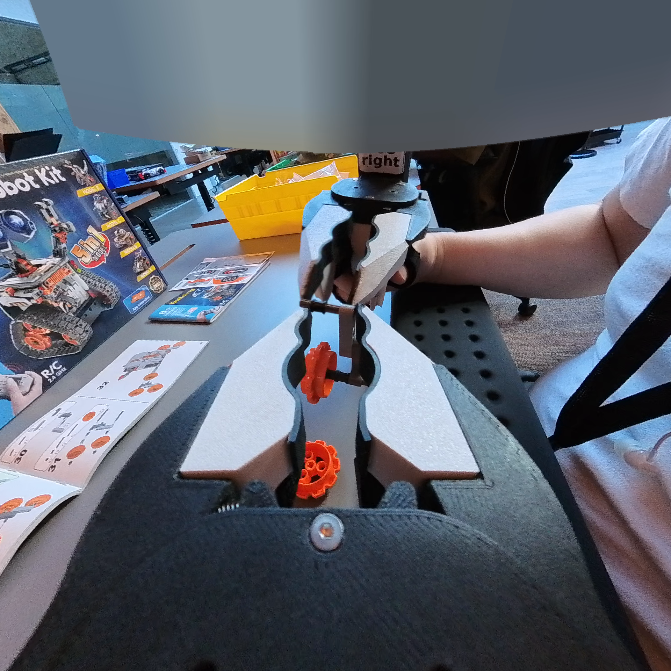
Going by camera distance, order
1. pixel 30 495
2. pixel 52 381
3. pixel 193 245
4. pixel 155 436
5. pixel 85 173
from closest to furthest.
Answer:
pixel 155 436
pixel 30 495
pixel 52 381
pixel 85 173
pixel 193 245

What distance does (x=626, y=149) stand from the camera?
2.785m

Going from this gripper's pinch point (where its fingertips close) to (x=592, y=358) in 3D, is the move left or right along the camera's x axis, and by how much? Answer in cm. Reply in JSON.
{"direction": "right", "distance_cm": 21.1}

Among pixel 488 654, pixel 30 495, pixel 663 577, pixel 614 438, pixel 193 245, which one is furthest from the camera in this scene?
pixel 193 245

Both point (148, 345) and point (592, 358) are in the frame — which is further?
point (148, 345)

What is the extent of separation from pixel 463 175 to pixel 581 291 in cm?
82.2

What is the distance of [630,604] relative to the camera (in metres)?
0.138

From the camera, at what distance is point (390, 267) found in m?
0.169

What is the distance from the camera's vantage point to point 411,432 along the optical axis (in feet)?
0.237

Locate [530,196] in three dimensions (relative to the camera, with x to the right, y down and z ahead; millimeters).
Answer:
(710, -504, 1025)

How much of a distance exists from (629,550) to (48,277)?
1.903 ft

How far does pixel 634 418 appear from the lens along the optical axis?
0.145 meters

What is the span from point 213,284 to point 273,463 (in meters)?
0.487

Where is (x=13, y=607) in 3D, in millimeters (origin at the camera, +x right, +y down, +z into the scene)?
(-200, 169, 175)

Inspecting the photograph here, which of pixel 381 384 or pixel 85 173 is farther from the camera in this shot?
pixel 85 173

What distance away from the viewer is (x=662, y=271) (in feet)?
0.558

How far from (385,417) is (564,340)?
1447 millimetres

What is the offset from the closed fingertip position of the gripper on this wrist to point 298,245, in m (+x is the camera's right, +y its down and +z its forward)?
(-0.076, -0.170, 0.423)

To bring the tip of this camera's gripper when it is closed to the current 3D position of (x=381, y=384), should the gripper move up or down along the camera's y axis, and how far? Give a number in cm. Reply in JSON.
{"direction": "down", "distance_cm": 3.0}

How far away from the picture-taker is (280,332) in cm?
11.2

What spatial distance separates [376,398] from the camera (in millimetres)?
82

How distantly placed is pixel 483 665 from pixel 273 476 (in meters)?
0.049

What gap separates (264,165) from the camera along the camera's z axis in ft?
15.106

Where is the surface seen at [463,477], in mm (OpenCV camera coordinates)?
(29, 32, 63)

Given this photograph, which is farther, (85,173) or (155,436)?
(85,173)

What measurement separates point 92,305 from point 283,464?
47.2 centimetres

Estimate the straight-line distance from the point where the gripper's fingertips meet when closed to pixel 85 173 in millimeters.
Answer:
478
